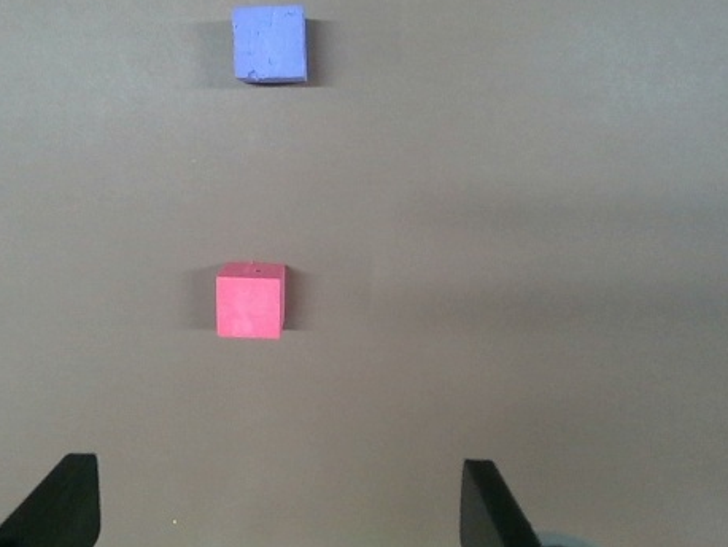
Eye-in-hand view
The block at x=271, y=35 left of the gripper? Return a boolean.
true
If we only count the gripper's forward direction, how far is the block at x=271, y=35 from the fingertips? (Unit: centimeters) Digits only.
38
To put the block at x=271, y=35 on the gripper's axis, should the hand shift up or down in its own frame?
up
